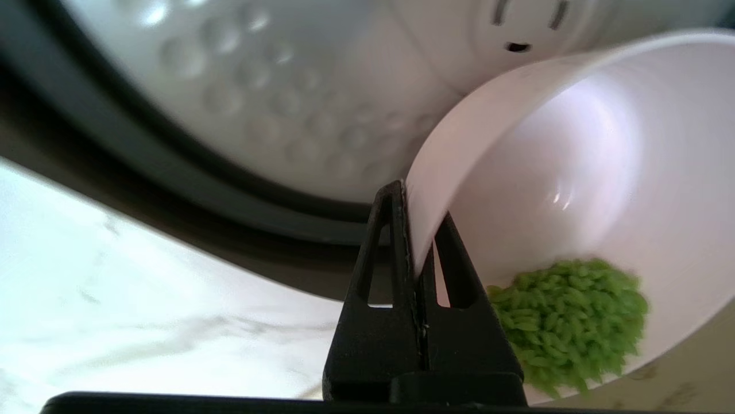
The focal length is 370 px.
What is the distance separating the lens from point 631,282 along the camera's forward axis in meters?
0.155

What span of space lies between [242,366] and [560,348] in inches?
13.46

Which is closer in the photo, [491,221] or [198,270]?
[491,221]

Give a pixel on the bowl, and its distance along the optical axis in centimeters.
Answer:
(574, 173), 15.5 centimeters

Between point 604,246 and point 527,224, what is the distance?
3.3 centimetres

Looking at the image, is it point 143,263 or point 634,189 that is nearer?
point 634,189

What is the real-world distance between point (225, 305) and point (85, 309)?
13.9 centimetres

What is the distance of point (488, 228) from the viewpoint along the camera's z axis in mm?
168

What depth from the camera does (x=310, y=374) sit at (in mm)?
402

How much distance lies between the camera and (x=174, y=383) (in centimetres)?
41.0

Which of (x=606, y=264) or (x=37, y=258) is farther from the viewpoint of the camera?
(x=37, y=258)

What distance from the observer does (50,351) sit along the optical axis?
389 mm

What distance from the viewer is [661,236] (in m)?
0.149

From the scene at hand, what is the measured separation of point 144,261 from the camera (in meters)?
0.337

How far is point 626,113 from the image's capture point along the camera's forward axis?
5.37 inches

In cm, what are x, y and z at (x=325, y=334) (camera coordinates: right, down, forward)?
(-4.3, 12.2, 37.5)

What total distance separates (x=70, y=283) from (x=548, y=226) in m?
0.409

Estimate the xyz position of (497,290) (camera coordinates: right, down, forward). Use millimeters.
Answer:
(59, 35, 170)
